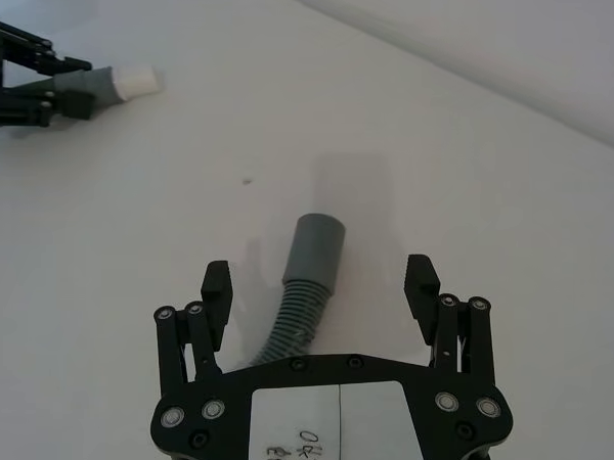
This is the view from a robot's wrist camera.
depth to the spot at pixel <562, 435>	17.4 cm
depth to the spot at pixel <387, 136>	24.5 cm
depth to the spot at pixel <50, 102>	24.3 cm
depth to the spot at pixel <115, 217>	23.9 cm
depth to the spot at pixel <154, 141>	26.0 cm
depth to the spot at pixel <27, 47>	24.5 cm
